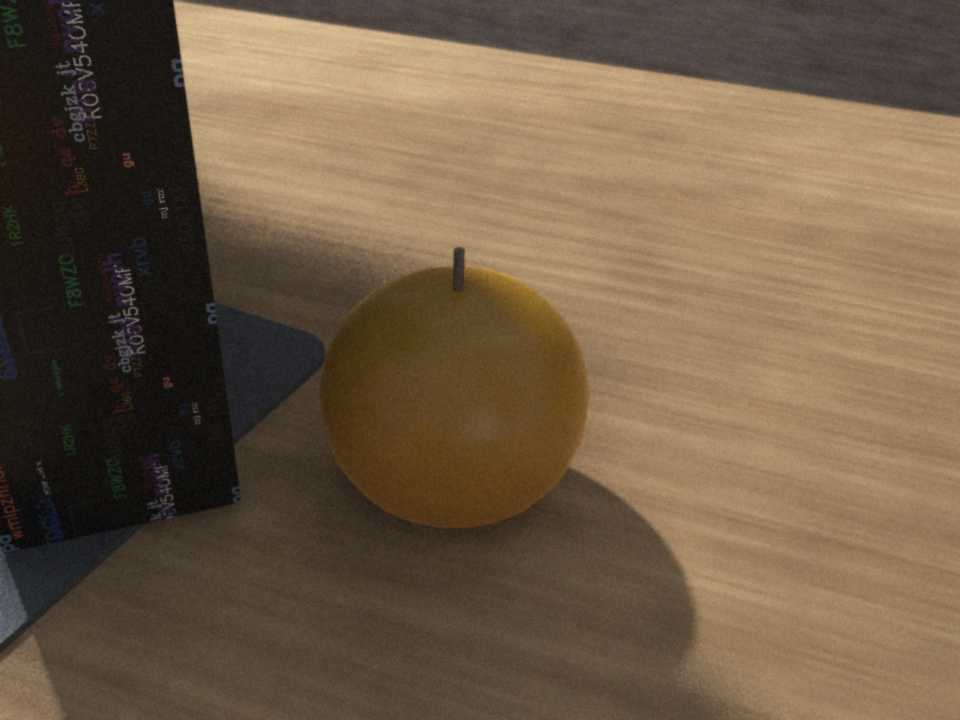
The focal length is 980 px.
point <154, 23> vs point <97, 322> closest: point <154, 23>
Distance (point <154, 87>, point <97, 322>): 5 cm
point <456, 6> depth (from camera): 266 cm
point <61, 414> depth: 22 cm
